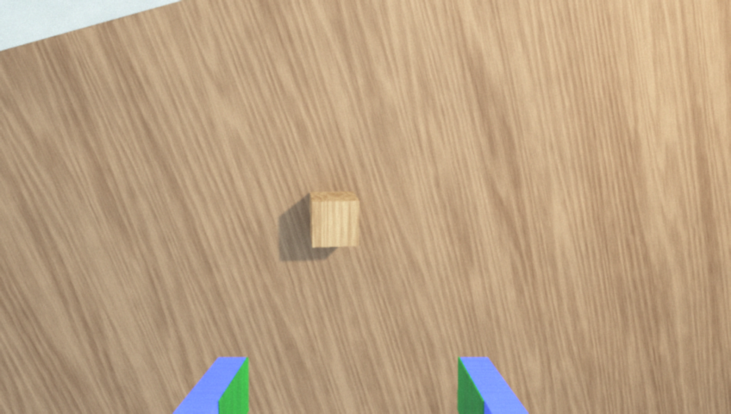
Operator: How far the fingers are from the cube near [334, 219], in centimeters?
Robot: about 24.1 cm
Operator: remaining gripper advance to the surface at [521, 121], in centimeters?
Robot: about 28.3 cm
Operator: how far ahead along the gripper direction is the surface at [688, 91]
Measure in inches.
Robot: about 11.8 in
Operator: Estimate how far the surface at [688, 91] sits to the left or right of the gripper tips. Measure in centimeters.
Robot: right: 29.7 cm
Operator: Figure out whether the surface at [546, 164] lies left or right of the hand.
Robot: right
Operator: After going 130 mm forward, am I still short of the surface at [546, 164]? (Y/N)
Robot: Y
